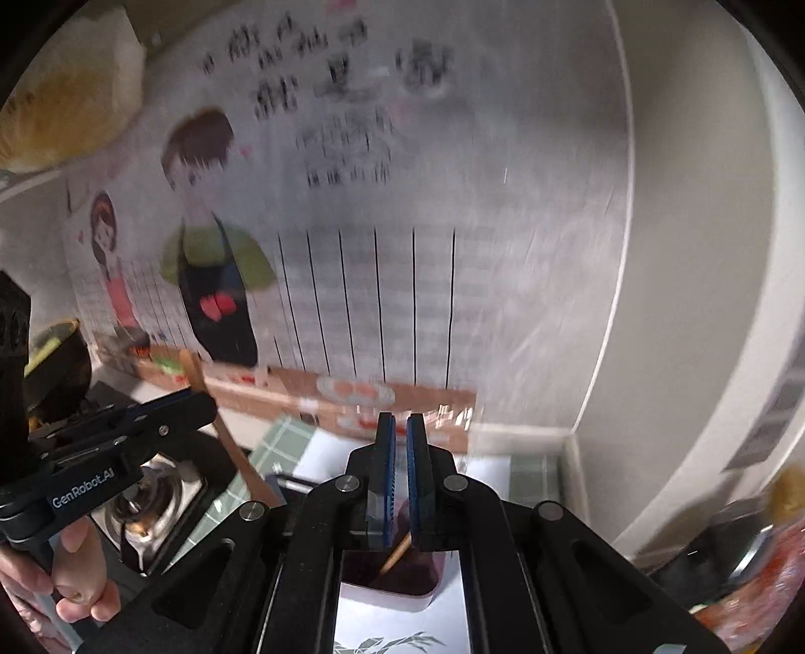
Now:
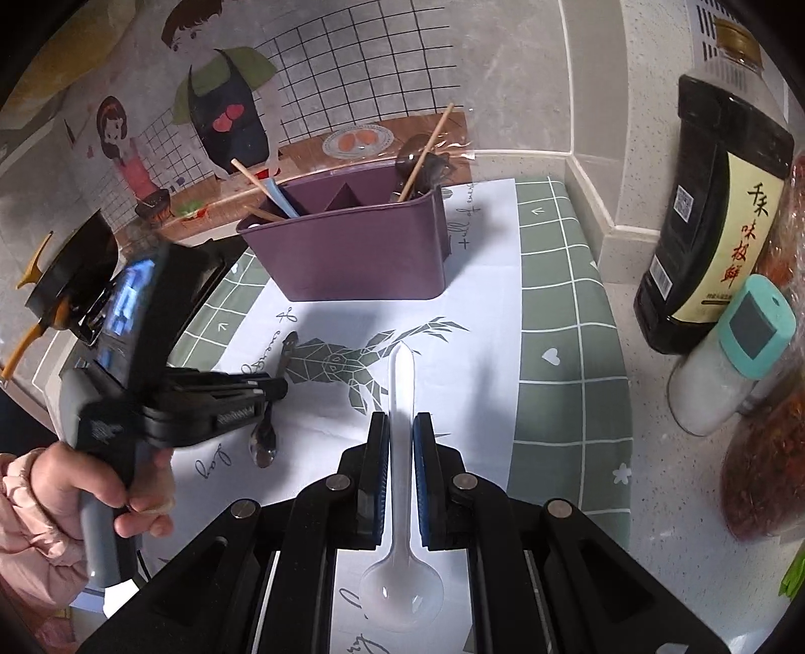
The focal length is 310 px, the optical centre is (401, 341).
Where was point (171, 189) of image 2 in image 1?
[152, 336]
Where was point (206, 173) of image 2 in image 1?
[188, 346]
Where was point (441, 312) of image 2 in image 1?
[424, 626]
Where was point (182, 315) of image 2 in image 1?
moved
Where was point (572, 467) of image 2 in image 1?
out of view
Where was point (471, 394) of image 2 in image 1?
out of view
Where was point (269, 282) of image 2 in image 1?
hidden
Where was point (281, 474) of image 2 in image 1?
out of view
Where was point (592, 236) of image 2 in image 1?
hidden
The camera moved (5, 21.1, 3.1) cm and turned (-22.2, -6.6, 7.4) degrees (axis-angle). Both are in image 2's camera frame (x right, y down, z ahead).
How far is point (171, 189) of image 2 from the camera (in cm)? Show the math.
Same point in image 1: (152, 336)
Lens distortion: too large to triangulate
Depth by eye ≈ 51.6 cm
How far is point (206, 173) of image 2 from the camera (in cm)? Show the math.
Same point in image 1: (188, 346)
Lens distortion: too large to triangulate
Depth by eye ≈ 47.7 cm
